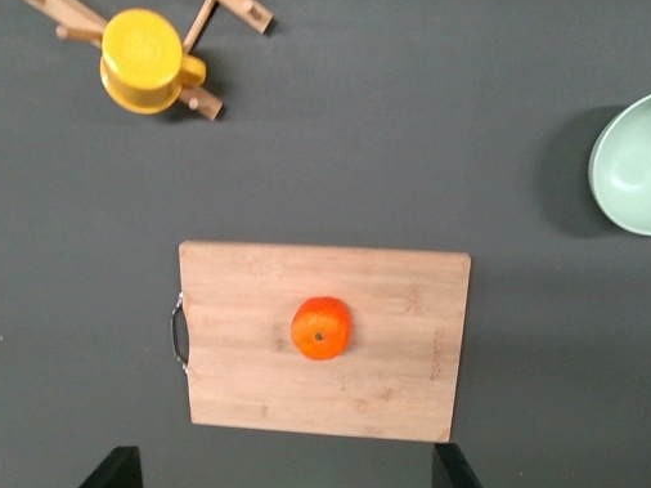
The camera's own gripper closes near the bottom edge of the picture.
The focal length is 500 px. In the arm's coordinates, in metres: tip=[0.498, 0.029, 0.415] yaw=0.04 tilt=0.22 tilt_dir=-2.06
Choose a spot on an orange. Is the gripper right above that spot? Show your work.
Orange: at (320, 325)
Where the gripper would land: (352, 242)
Gap right in the picture ≈ -0.030 m
Gap up in the picture ≈ -0.076 m
Picture right, in the arm's axes = (cos(yaw), sin(yaw)) = (cos(0.04), sin(0.04)) = (0.999, 0.040)
Picture up, in the arm's axes = (-sin(yaw), cos(yaw)) = (-0.040, 0.999)
Move = gap right × picture right + gap up × picture up = -0.030 × (0.999, 0.040) + (-0.076) × (-0.040, 0.999) = (-0.027, -0.077) m
Target = tip + move = (0.498, 0.029) + (-0.027, -0.077) = (0.471, -0.048) m
Distance to move = √((-0.027)² + (-0.077)²) = 0.082 m
Lined up (within 0.02 m)? 0.082 ≥ 0.02, so no
